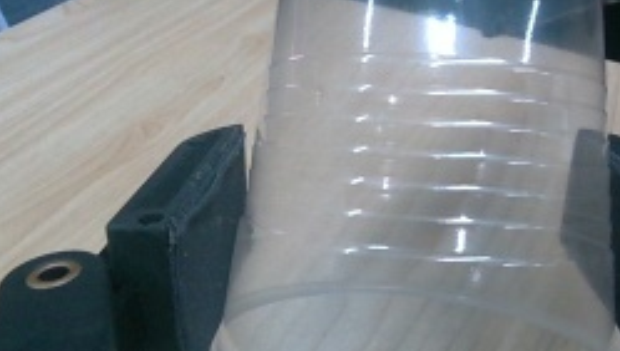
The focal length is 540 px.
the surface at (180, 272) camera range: 8 centimeters
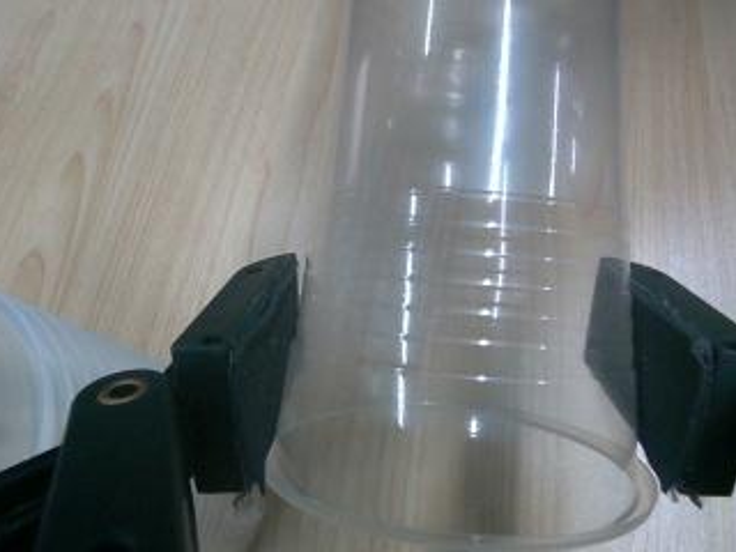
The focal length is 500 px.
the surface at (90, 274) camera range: 21 centimeters
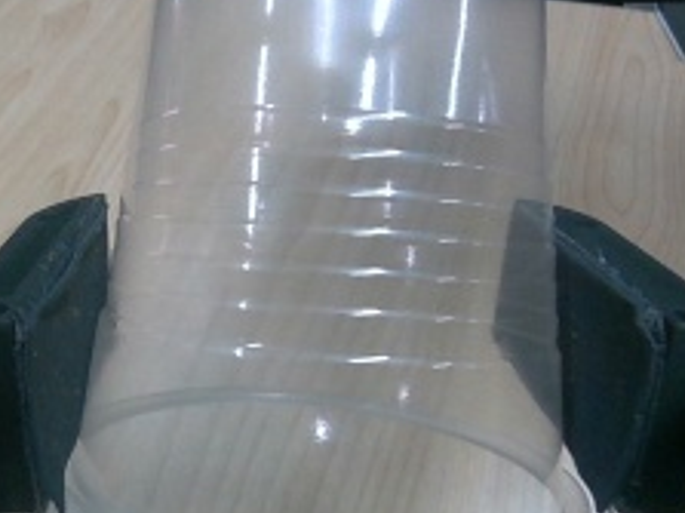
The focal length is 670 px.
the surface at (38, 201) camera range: 26 centimeters
